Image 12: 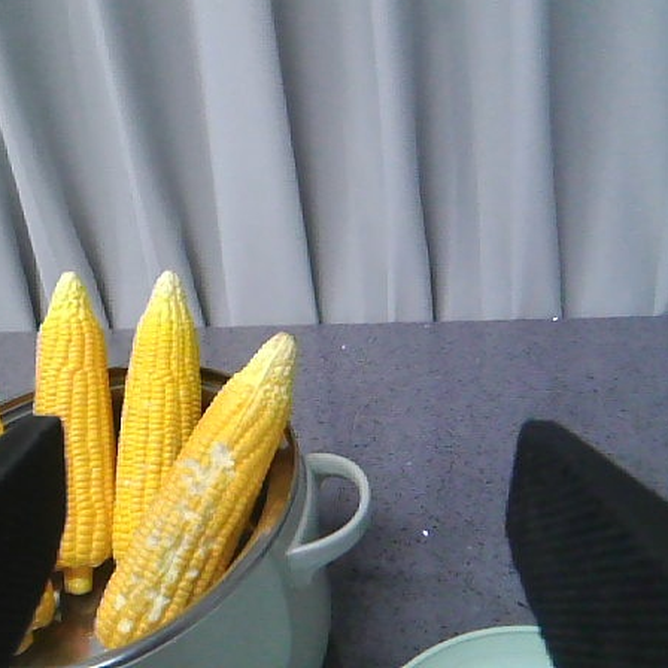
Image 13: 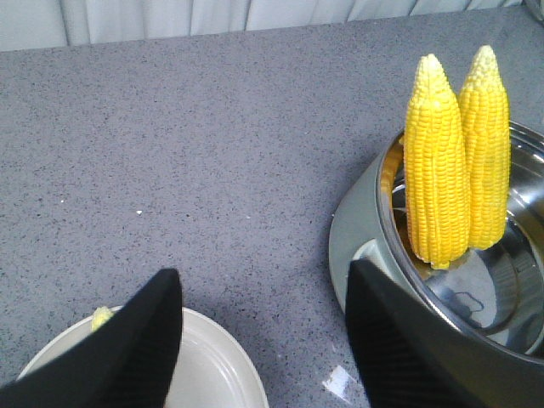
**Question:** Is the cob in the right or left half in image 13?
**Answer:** right

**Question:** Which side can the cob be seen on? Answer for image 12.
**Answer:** left

